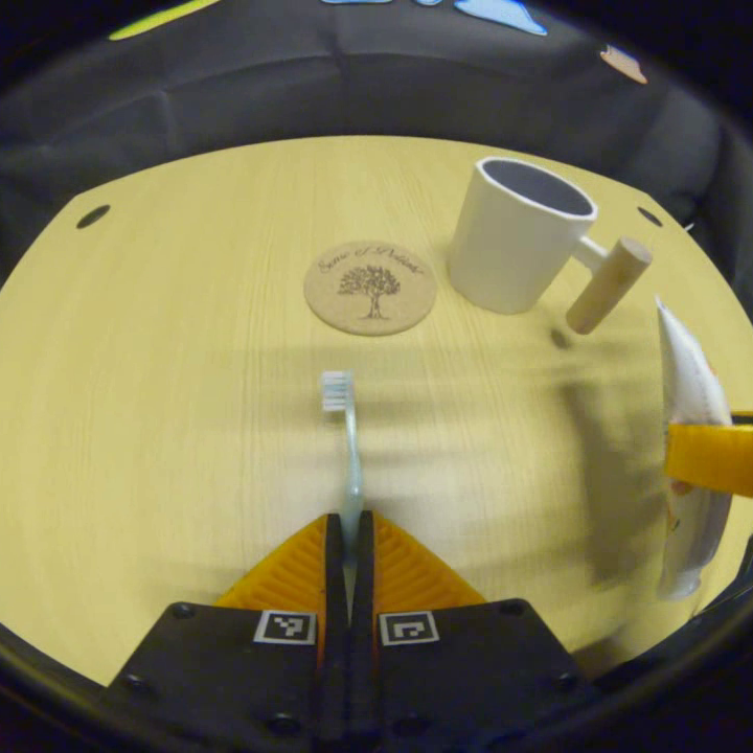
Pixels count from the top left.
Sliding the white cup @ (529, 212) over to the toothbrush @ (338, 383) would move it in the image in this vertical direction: down.
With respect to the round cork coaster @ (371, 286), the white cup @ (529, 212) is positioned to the right in the frame.
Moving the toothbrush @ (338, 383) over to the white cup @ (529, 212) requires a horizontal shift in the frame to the right.
